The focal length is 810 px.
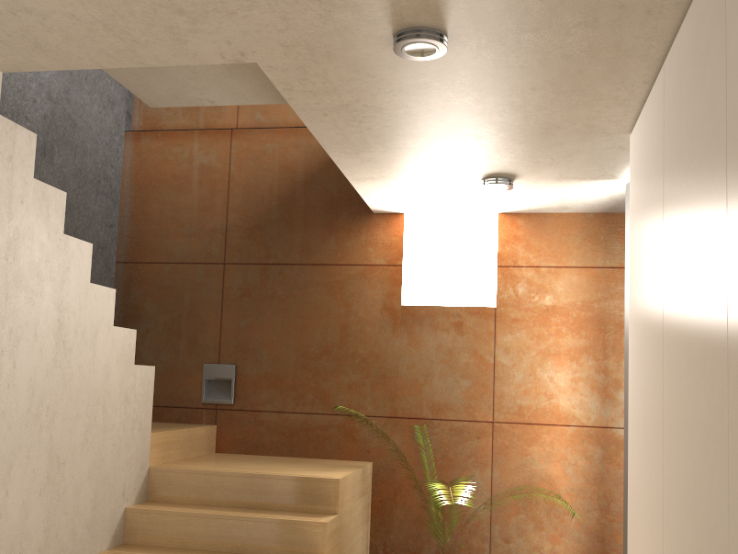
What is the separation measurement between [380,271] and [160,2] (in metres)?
3.01

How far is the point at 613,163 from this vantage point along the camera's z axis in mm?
3994

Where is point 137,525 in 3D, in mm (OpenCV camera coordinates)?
(-1165, 1251, 4032)

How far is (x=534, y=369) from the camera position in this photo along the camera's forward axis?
16.5 feet

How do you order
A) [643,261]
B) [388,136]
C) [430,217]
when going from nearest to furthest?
[643,261], [388,136], [430,217]

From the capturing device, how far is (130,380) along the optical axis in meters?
4.11

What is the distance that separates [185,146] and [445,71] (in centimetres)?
312

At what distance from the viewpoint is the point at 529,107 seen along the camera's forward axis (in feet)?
10.7

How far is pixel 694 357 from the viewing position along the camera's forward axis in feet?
7.12

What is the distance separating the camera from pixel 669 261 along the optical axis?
8.38 feet

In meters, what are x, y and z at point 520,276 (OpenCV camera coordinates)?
(0.95, 0.00, 5.12)

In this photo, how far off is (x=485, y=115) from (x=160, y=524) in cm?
251

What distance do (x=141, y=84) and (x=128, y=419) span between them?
5.47 feet

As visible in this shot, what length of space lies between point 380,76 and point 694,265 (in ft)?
4.39

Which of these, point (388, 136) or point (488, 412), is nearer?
point (388, 136)

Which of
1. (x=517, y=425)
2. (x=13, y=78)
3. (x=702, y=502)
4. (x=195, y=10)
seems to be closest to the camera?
(x=702, y=502)

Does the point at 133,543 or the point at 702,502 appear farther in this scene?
the point at 133,543

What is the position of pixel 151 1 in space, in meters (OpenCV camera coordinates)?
(-0.65, -0.82, 2.45)

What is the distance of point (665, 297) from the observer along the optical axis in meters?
2.62

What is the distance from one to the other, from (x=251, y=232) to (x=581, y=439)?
98.1 inches

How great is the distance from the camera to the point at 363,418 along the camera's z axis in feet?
16.9

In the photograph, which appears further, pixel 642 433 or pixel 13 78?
pixel 13 78

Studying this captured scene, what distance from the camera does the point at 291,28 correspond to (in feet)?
8.55
